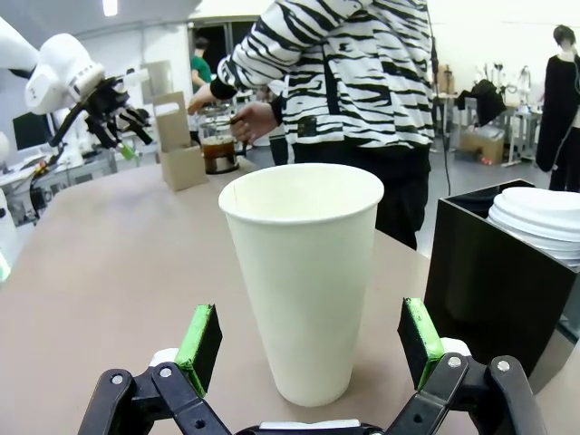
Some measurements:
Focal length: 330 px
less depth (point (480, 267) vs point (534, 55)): Point (480, 267)
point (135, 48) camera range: 5.15 m
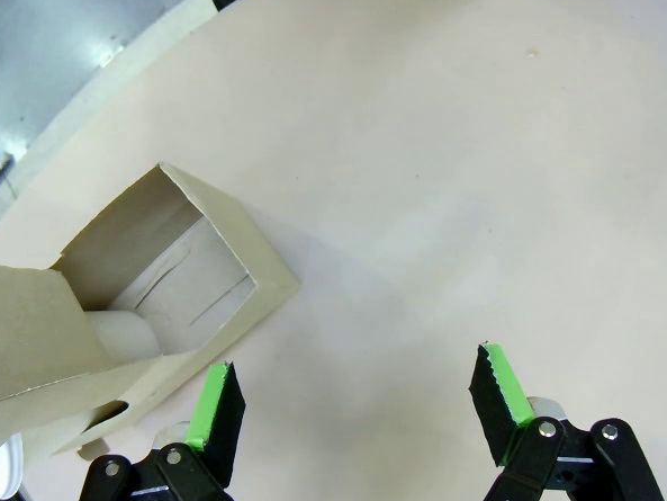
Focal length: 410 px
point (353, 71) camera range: 0.28 m
